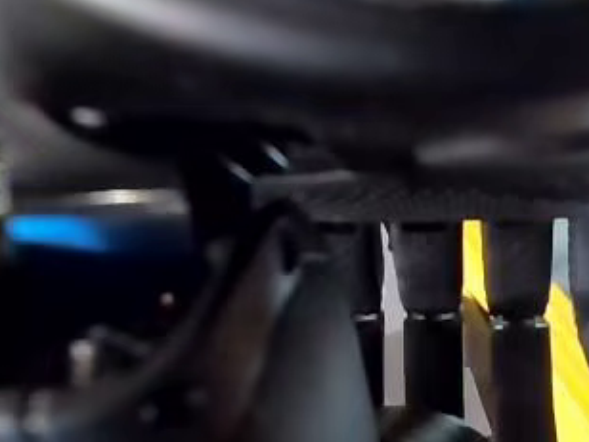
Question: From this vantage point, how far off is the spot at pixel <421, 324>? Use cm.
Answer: Its depth is about 13.8 cm.

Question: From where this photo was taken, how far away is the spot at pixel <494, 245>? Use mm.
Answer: The depth is 125 mm.

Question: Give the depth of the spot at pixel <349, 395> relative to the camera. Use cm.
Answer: 6.8 cm from the camera.

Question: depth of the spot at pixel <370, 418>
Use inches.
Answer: 2.9 in, roughly.

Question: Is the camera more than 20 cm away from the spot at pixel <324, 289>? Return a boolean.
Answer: false

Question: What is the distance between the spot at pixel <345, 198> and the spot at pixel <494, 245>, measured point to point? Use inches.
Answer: Around 2.8 in.

